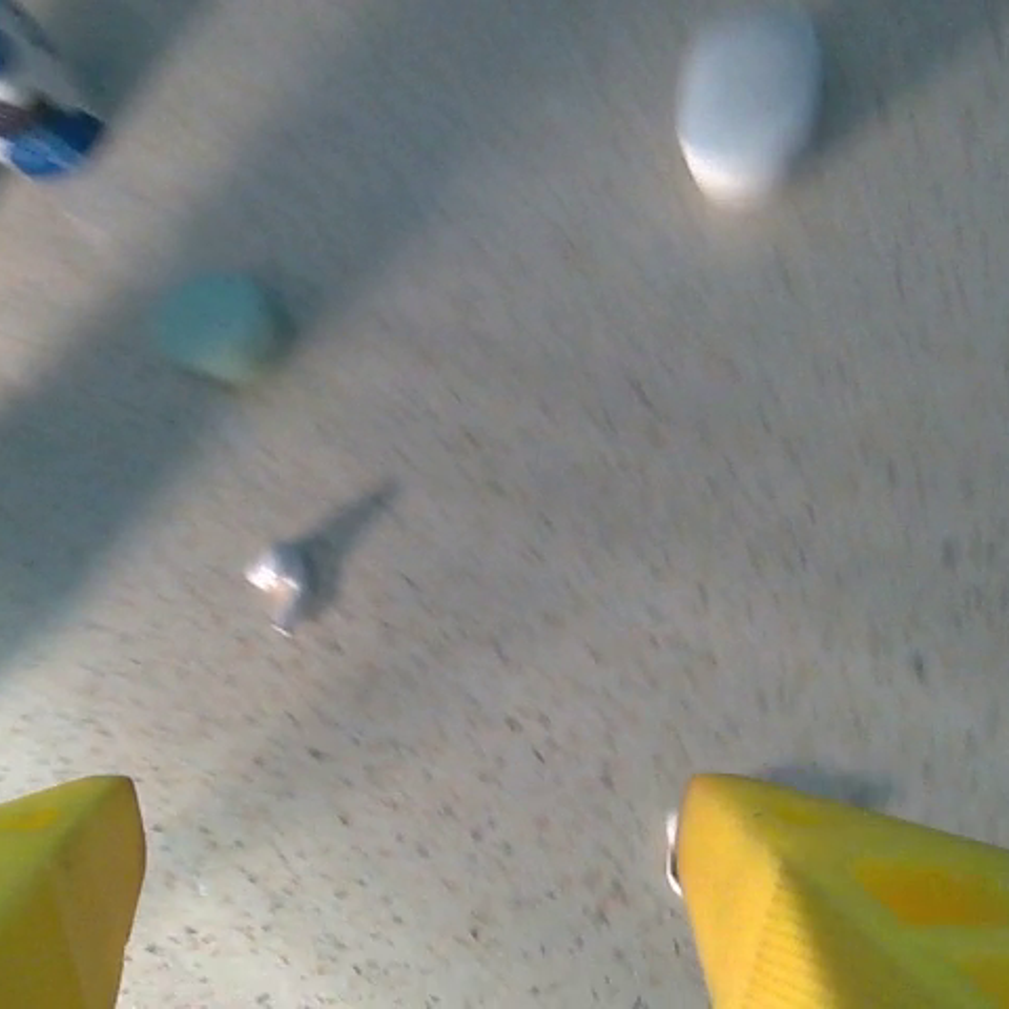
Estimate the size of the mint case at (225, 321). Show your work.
True size ≈ 4.5 cm
Endpoints: (198, 376), (248, 276)
Size in pixels = √((248 - 198)² + (376 - 276)²) = 112 px
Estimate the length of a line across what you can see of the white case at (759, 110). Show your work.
True size ≈ 4.3 cm
Endpoints: (675, 110), (818, 110)
Size in pixels = 818 - 675 = 143 px
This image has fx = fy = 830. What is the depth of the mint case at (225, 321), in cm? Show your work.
Distance from the camera = focal length × true size / size in pixels = 830 × 4.5 / 112 = 33.3 cm
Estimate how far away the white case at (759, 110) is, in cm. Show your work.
Distance from the camera = focal length × true size / size in pixels = 830 × 4.3 / 143 = 25.0 cm
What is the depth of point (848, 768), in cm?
21.1
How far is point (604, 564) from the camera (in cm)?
25.7
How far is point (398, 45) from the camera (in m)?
0.37
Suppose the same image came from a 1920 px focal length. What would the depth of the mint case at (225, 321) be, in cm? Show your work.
Distance from the camera = focal length × true size / size in pixels = 1920 × 4.5 / 112 = 77.1 cm
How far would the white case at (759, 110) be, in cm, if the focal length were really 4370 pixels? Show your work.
Distance from the camera = focal length × true size / size in pixels = 4370 × 4.3 / 143 = 131.4 cm
